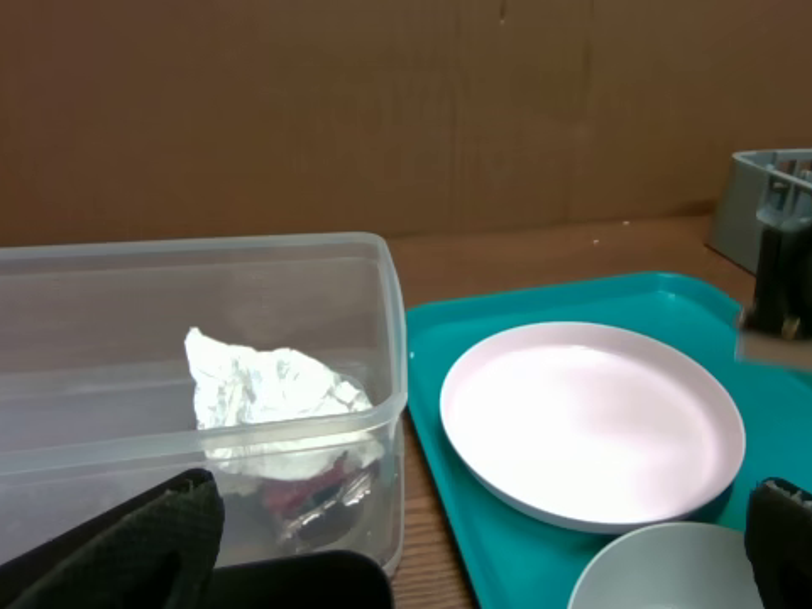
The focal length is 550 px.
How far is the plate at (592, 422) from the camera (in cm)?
33.5
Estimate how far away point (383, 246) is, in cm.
34.2
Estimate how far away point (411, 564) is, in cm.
26.9
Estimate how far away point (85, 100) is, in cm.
47.9
